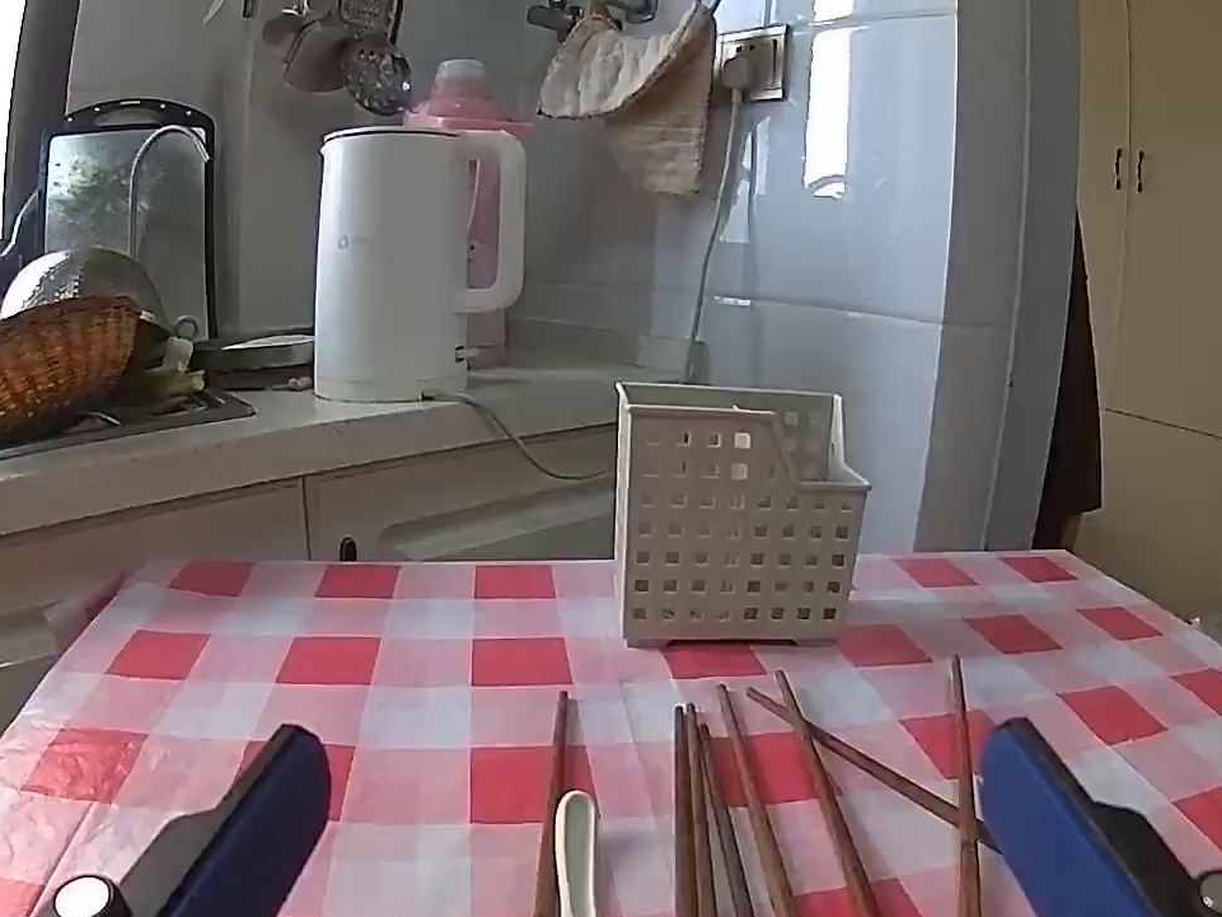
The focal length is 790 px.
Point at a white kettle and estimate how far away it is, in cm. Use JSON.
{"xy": [393, 303], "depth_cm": 64.4}
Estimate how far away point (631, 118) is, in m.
0.79
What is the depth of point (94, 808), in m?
0.27
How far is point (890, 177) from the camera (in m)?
0.67
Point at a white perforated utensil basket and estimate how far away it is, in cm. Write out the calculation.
Location: (739, 497)
Opposite edges: (616, 515), (862, 520)
Span in the image = sqrt((862 - 616)**2 + (520 - 515)**2) = 246 px
Real span ~ 14.5 cm
Depth = focal length * real span / span in the image = 790 * 14.5 / 246 = 46.6 cm
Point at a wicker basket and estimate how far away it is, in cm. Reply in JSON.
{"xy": [33, 372], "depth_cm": 44.4}
